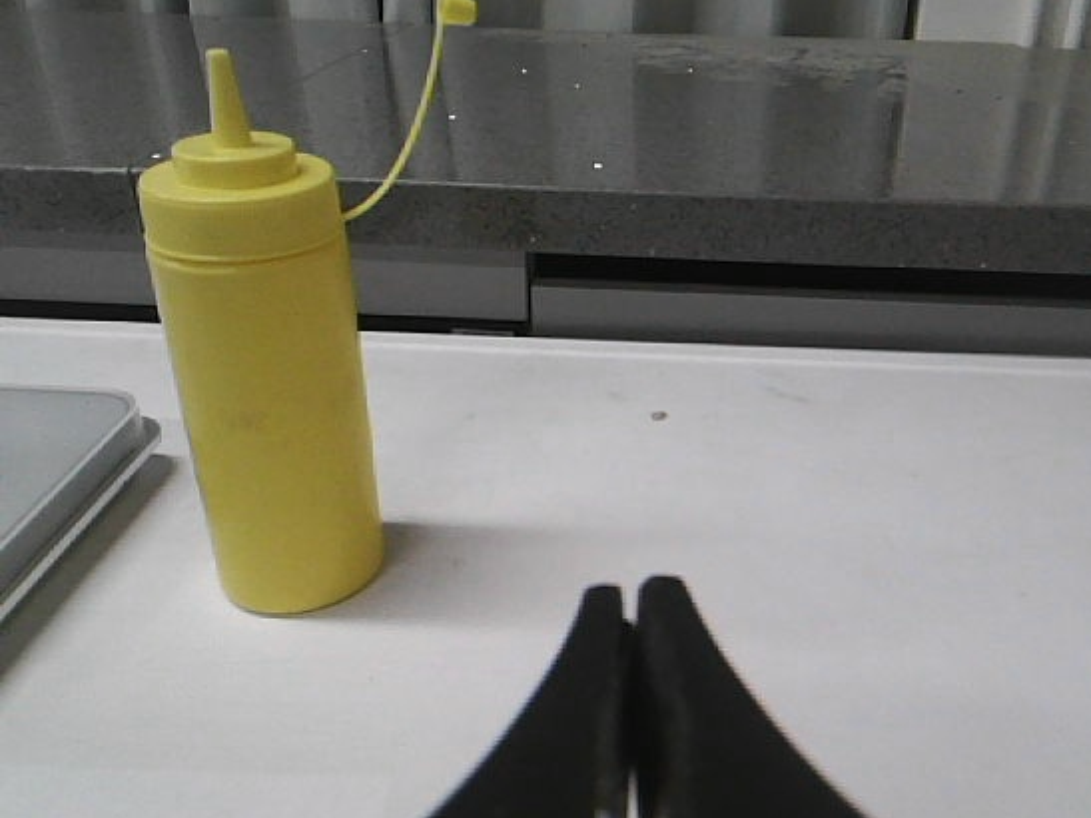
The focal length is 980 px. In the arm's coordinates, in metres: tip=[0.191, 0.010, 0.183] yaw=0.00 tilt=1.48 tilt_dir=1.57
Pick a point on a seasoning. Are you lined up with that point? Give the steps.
Seasoning: at (266, 362)
Where the gripper would land if it went straight down: below the image
Error right in the image ~ -0.123 m
Error up in the image ~ 0.202 m
Image right, in the arm's axes = (cos(yaw), sin(yaw)) = (cos(0.00), sin(0.00)) = (1.000, 0.000)
Image up, in the arm's axes = (-sin(yaw), cos(yaw)) = (0.000, 1.000)
Move = error right * image right + error up * image up = -0.123 * (1.000, 0.000) + 0.202 * (0.000, 1.000) = (-0.123, 0.202) m
New position = tip + move = (0.191, 0.010) + (-0.123, 0.202) = (0.068, 0.212) m
Length of the move = sqrt((-0.123)**2 + 0.202**2) = 0.237 m
Lined up (within 0.02 m)? 0.237 >= 0.02, so no
